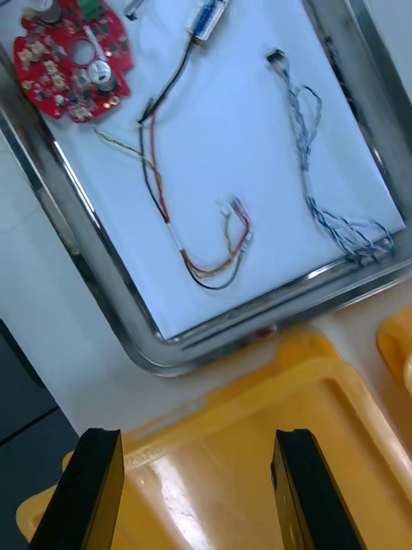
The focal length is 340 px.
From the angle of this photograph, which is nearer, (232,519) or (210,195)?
(210,195)

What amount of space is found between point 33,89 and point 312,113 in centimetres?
21.3

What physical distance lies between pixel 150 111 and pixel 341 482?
36.1 centimetres

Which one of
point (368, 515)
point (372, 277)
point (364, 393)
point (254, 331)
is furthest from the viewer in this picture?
point (368, 515)

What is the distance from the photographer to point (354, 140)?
246 millimetres

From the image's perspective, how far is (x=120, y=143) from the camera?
269mm

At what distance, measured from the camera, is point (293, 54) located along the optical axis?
0.240 meters

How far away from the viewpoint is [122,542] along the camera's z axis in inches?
13.81

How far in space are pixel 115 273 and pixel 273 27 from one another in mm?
219

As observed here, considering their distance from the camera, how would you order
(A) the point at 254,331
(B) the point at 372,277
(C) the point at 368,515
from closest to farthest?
(B) the point at 372,277
(A) the point at 254,331
(C) the point at 368,515

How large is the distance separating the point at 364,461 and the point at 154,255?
260mm

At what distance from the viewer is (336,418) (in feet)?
0.964

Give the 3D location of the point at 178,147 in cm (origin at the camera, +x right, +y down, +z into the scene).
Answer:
(-1.5, -9.9, 26.4)

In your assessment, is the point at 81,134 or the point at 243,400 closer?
the point at 243,400

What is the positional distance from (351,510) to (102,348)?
27.7 cm

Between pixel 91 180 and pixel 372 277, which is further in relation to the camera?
pixel 91 180

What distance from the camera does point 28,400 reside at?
0.956m

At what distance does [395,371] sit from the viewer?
0.275 metres

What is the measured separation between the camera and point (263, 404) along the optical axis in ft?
0.754

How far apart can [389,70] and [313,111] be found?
0.169ft

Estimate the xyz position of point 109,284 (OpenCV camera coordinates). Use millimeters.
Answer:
(-73, 8, 278)

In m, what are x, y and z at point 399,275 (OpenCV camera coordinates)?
(0.139, 0.000, 0.233)

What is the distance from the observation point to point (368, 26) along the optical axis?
0.675 ft
